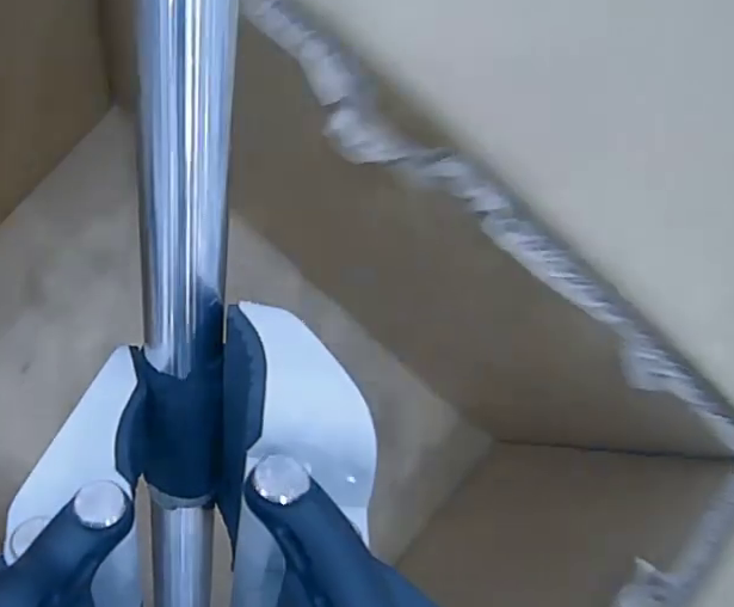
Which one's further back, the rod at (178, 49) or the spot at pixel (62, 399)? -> The spot at pixel (62, 399)
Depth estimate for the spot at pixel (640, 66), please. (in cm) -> 20.3 centimetres
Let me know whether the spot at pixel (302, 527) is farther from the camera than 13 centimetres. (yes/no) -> No
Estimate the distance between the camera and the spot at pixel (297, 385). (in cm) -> 11.5 centimetres
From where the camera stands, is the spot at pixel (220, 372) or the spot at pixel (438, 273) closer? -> The spot at pixel (220, 372)
